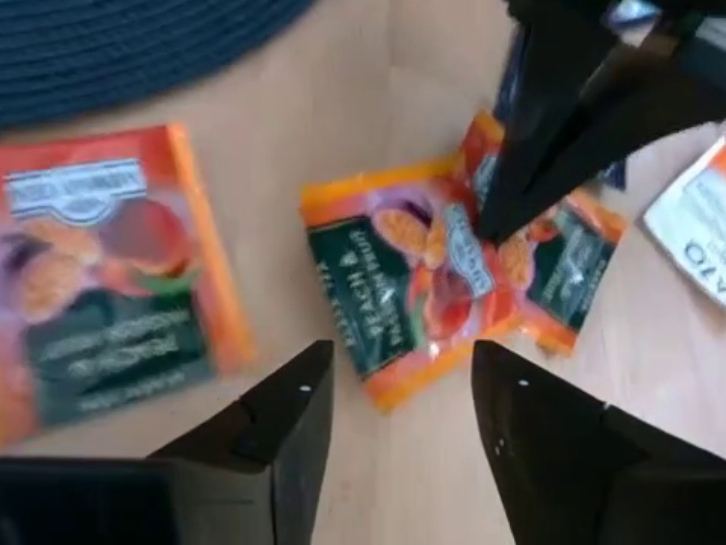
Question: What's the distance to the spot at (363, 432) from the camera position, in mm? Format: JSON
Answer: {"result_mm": 143}

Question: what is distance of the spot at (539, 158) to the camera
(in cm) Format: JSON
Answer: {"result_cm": 14.7}

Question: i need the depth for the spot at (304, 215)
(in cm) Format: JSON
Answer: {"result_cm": 14.2}

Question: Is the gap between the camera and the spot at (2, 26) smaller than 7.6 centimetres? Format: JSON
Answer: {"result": false}

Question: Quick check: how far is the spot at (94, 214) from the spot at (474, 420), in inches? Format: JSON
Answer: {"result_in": 5.1}

